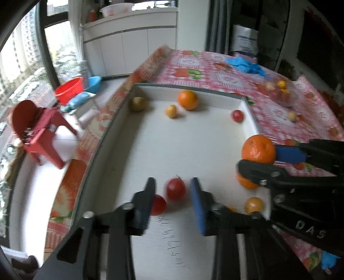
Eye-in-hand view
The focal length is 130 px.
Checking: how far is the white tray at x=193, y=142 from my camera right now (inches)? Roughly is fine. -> around 7 in
